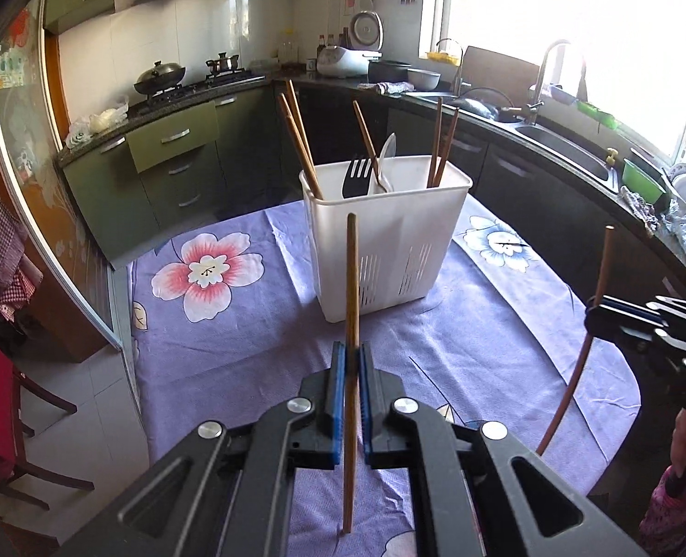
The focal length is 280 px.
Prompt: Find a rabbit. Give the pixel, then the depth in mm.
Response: I can't answer that: there isn't a rabbit in the photo.

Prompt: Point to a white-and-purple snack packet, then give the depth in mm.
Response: I can't spot any white-and-purple snack packet.

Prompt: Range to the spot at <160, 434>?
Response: The spot at <160, 434> lies at roughly 211 mm from the camera.

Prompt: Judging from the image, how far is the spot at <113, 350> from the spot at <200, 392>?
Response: The Euclidean distance from the spot at <113, 350> to the spot at <200, 392> measures 1222 mm.

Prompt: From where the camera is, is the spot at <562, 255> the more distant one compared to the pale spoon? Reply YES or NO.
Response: YES

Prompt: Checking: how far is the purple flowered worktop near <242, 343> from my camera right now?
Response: The purple flowered worktop near <242, 343> lies at roughly 292 mm from the camera.

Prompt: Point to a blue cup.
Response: The camera can't see the blue cup from here.

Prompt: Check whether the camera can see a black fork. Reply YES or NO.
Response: YES

